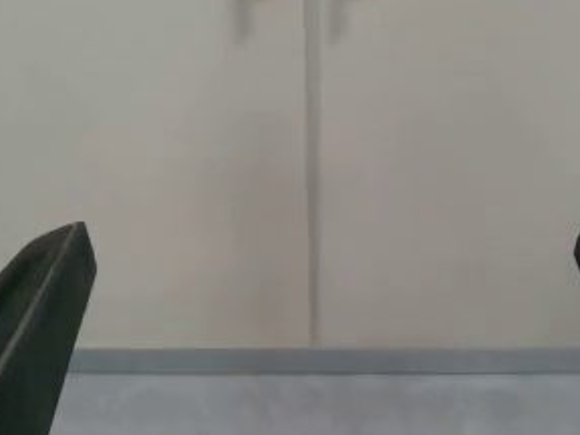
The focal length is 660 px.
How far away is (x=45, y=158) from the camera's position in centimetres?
63.9

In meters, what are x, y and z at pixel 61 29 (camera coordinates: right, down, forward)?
(-0.192, -0.157, 0.565)

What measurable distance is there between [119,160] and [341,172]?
0.214 metres

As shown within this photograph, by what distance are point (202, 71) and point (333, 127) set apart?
0.130 m

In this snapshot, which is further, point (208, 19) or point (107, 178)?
point (107, 178)

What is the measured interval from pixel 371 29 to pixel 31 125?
32.1cm

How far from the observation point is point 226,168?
648 mm

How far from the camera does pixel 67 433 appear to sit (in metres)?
0.810

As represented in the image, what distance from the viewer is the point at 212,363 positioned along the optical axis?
876mm

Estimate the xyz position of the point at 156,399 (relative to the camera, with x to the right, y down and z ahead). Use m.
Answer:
(-0.177, 0.239, 0.850)

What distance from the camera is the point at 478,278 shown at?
734mm

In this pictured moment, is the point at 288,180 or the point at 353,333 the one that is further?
the point at 353,333

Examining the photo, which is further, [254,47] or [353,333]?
[353,333]

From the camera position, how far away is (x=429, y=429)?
0.812 meters

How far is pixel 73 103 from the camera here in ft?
1.986

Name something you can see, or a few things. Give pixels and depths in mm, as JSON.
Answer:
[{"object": "double doors", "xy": [313, 139], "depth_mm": 630}]

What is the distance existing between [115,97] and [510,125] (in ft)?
1.193

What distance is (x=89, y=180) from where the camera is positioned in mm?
653
